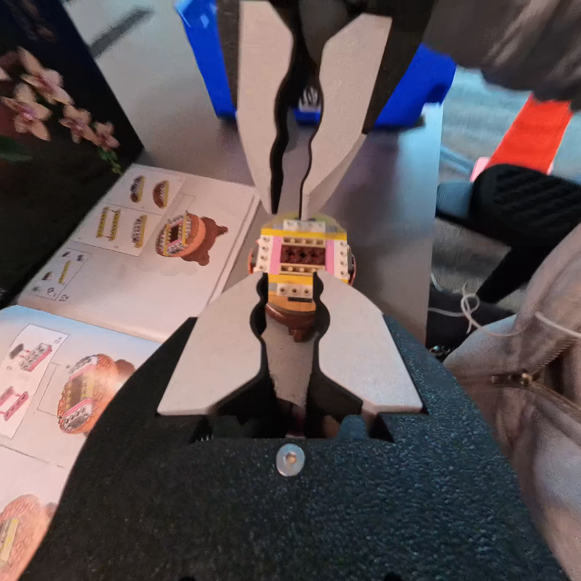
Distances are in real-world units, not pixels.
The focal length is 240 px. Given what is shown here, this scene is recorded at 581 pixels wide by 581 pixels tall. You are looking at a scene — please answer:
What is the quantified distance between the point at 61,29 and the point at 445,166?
1543 millimetres

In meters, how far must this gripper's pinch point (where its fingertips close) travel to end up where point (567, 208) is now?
0.376

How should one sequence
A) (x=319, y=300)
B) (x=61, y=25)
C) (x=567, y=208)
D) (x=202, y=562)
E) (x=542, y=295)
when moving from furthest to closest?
(x=567, y=208)
(x=61, y=25)
(x=542, y=295)
(x=319, y=300)
(x=202, y=562)

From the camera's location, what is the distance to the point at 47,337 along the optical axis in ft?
0.662

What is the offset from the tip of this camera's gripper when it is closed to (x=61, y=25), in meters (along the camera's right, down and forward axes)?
(-0.189, -0.211, 0.057)

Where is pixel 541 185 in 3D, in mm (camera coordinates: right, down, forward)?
(317, -133, 308)

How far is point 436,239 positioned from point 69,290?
1.230 m

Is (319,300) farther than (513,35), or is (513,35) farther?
(513,35)

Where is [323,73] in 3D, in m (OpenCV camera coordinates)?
(0.016, -0.101, 0.114)

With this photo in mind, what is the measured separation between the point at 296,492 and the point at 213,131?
0.397 m

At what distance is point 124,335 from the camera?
0.694 feet

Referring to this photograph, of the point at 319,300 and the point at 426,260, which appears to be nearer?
the point at 319,300

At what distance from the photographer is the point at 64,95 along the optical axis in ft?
0.710

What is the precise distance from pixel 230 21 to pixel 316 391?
165 mm

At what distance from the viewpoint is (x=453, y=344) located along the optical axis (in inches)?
11.68

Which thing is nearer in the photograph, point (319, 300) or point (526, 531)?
point (526, 531)

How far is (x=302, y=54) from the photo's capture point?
120mm

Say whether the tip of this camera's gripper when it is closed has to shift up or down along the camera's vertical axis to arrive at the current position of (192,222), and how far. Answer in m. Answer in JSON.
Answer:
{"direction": "up", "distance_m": 0.066}

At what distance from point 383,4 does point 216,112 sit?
290mm

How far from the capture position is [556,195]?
30.2 centimetres

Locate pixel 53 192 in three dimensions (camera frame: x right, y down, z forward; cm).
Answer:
(-22.4, -9.3, 23.1)

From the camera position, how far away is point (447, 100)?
153.6cm

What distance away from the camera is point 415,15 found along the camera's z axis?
0.099 m

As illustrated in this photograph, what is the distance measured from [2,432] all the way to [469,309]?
1.575 feet

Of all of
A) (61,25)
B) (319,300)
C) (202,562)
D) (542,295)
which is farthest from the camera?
(61,25)

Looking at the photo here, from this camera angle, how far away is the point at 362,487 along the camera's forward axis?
45 millimetres

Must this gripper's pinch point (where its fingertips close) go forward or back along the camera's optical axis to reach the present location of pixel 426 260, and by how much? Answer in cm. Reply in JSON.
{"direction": "forward", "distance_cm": 10.5}
